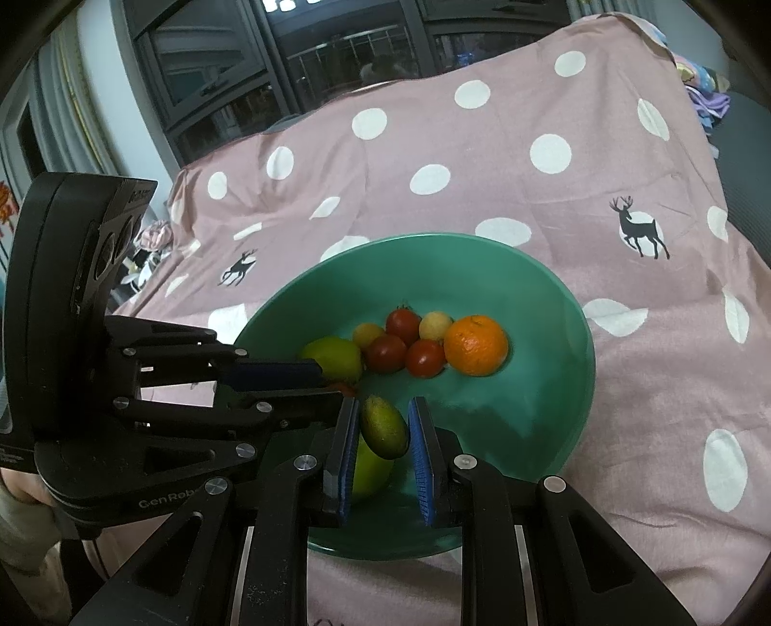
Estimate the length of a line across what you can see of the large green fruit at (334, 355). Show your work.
Physical size ≈ 4.4 cm
Endpoints: (314, 340), (361, 376)
Apparent size = sqrt((361 - 314)^2 + (376 - 340)^2) = 59 px
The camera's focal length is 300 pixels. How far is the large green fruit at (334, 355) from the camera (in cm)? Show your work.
Depth = focal length * physical size / apparent size = 300 * 4.4 / 59 = 22.4 cm
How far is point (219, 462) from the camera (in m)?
0.08
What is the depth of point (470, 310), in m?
0.22
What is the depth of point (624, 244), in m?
0.27
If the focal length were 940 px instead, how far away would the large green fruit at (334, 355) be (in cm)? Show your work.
Depth = focal length * physical size / apparent size = 940 * 4.4 / 59 = 70.1 cm
